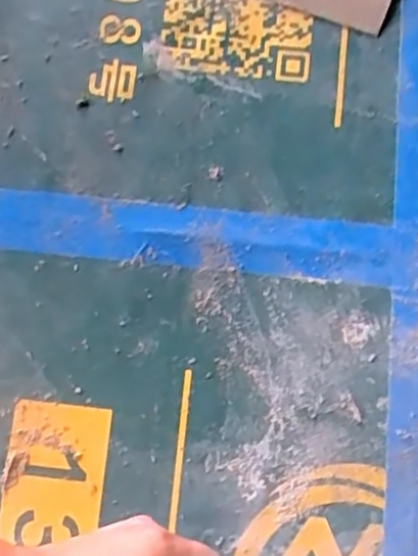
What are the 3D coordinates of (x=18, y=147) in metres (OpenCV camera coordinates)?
(-0.140, -0.095, 0.475)

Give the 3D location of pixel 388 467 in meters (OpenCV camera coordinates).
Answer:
(0.122, 0.129, 0.435)

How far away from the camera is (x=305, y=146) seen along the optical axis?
1.615 feet

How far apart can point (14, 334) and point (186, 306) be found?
122 millimetres

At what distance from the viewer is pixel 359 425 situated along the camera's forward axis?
440 mm

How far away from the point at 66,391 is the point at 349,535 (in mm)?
212

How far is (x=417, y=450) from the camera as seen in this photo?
439mm

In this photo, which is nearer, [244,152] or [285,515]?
[285,515]

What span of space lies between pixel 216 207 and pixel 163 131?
7.1 centimetres

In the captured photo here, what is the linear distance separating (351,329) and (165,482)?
16.7cm

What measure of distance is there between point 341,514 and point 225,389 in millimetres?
113

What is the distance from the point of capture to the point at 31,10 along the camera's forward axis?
508 millimetres

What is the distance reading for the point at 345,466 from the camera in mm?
431

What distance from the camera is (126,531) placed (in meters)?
0.347

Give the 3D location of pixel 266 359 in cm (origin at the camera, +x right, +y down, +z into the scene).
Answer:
(4.0, 5.7, 44.9)

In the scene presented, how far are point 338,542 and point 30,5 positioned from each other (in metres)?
0.453

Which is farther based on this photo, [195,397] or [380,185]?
[380,185]

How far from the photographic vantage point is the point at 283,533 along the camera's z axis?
0.417 metres

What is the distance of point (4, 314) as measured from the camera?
43.9 cm

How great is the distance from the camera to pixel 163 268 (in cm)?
46.1

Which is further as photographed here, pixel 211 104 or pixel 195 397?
pixel 211 104
